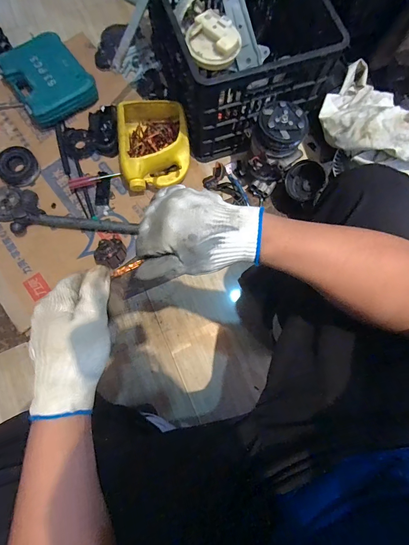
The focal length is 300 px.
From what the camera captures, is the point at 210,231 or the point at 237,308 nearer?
the point at 210,231

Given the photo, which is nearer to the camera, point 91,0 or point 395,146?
point 395,146

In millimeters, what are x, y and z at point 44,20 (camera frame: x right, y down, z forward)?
(-528, -833, 1003)

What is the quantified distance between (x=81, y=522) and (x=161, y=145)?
2.674 ft

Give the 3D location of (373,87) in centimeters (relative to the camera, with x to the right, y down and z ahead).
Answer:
(46.5, -51.0, 83.6)

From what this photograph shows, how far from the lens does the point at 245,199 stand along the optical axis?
0.843 metres

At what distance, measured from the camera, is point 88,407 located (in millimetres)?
277

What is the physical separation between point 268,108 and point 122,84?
0.515 metres

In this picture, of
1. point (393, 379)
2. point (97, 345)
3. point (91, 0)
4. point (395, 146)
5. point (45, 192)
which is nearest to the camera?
point (97, 345)

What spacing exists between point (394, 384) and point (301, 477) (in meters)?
0.174

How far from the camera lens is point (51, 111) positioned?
2.819 feet

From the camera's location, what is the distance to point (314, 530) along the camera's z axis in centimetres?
34.3

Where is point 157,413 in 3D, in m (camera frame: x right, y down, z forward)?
(-0.110, 0.332, 0.713)

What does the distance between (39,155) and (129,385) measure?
0.688 meters

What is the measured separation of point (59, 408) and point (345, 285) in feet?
0.931

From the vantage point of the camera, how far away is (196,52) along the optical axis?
0.655 meters

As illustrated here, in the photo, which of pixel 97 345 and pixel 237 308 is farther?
pixel 237 308

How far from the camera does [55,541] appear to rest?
24.2cm

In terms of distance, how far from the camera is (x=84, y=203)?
32.79 inches

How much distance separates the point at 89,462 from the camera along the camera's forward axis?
28.0cm

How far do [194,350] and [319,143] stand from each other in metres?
0.685

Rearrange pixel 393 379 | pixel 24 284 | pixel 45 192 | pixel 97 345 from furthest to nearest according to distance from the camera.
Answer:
pixel 45 192 → pixel 24 284 → pixel 393 379 → pixel 97 345

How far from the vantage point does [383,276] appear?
29.2 cm
